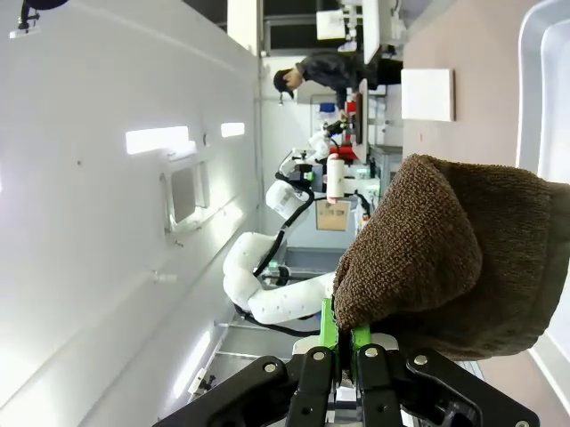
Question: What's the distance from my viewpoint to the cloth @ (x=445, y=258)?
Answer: 10.5 cm

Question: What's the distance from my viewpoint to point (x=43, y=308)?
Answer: 136.9 cm

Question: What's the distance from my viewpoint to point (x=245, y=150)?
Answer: 534.1 cm

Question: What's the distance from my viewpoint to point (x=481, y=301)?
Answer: 11.6 cm

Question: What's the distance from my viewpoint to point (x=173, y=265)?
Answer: 296.8 cm

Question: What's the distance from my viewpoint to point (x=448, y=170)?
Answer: 11.3 cm

